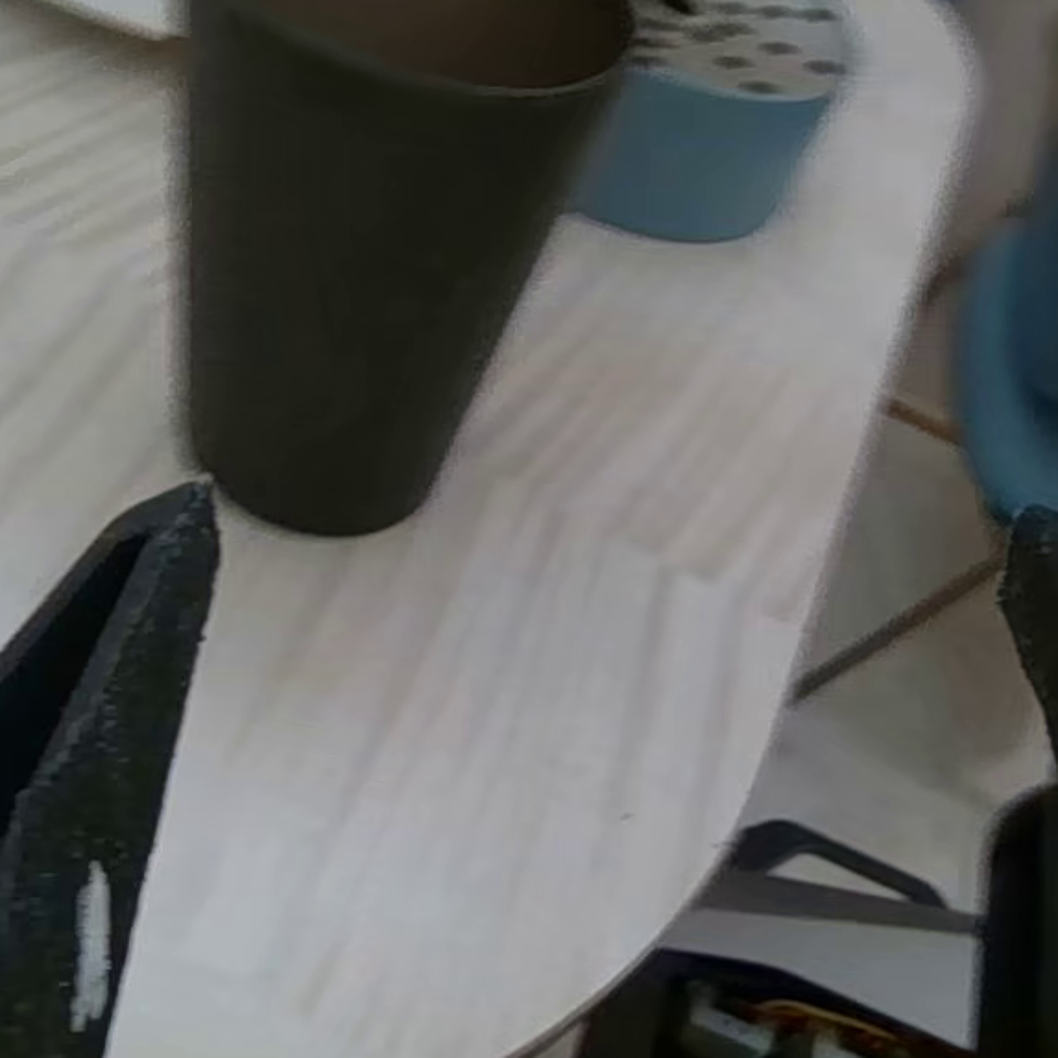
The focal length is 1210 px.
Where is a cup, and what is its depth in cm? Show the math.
Location: (407, 15)
Opposite edges: (181, 208), (556, 217)
Size in the image = √((556 − 181)² + (217 − 208)²) = 375 px
Physical size ≈ 6.7 cm
Distance = focal length × physical size / size in the image = 1210 × 6.7 / 375 = 21.6 cm
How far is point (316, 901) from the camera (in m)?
0.223
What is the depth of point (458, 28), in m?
0.237
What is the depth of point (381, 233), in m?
0.202
